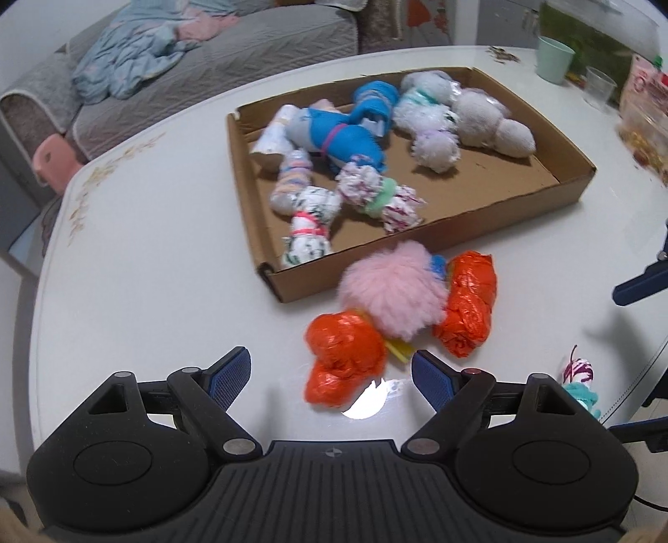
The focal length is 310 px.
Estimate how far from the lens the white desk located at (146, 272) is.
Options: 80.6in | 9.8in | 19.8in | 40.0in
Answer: 9.8in
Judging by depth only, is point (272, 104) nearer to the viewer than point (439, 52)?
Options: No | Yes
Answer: Yes
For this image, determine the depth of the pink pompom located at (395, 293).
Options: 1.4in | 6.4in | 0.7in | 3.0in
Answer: 6.4in
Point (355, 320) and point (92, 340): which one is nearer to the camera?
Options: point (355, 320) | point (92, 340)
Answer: point (355, 320)
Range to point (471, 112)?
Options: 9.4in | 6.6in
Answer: 9.4in
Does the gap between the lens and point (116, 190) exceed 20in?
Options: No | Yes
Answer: No
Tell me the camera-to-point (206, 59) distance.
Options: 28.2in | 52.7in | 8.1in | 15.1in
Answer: 28.2in
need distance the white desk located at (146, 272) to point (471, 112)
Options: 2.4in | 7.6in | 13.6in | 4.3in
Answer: 13.6in
